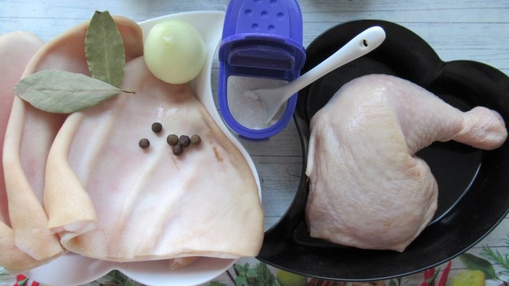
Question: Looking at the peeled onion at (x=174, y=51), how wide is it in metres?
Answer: 0.058

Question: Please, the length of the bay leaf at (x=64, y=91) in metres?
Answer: 0.101

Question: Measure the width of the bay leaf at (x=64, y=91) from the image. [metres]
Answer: 0.036

